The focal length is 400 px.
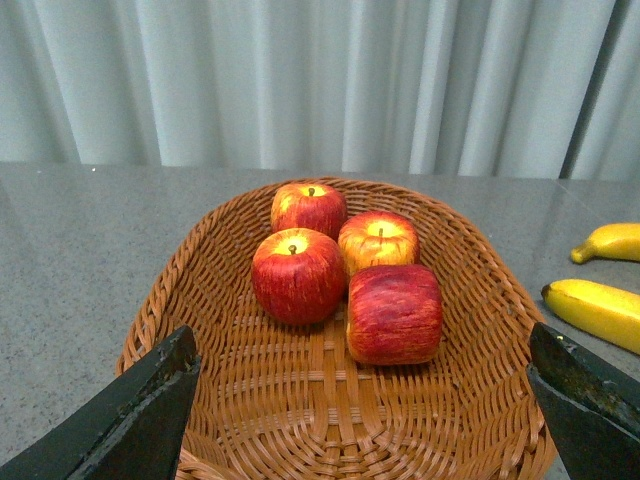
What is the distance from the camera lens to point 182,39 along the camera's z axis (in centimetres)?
57.4

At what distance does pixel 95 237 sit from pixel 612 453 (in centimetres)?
49.1

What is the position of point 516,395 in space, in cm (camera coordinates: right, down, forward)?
(10.4, 7.9, 21.0)

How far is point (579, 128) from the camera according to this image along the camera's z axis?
0.619 m

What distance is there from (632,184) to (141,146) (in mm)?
809

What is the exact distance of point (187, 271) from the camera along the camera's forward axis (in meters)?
0.291

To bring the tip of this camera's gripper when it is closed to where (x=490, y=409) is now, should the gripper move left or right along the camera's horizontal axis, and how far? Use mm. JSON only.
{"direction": "right", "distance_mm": 87}

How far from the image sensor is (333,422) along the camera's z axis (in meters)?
0.240

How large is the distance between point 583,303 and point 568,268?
4.25 inches

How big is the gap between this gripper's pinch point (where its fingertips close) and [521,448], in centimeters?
12.2

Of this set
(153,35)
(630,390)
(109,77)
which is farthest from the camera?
(109,77)

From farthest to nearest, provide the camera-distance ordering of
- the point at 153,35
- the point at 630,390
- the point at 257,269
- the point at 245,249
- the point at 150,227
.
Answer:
the point at 153,35
the point at 150,227
the point at 245,249
the point at 257,269
the point at 630,390

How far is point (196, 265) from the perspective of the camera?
1.001ft

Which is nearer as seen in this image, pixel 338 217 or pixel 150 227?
pixel 338 217

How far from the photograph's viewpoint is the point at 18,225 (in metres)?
0.477

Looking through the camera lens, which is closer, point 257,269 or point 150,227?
point 257,269

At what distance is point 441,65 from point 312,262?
17.32 inches

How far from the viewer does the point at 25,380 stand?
276mm

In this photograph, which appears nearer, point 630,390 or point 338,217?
point 630,390

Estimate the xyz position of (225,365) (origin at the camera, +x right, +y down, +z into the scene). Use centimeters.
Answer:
(-6.5, 8.2, 27.4)

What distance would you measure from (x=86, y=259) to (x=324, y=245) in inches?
10.80

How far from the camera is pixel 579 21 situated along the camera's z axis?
1.778ft

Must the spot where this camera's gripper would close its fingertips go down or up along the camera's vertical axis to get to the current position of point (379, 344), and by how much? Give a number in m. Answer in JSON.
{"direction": "down", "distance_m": 0.040}

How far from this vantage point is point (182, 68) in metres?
0.591

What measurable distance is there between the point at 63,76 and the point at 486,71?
0.624 m

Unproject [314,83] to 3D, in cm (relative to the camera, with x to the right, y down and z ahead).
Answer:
(-0.8, -25.6, 62.6)

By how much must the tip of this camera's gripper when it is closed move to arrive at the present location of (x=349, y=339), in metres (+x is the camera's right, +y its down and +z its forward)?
(0.011, 0.040, 0.158)
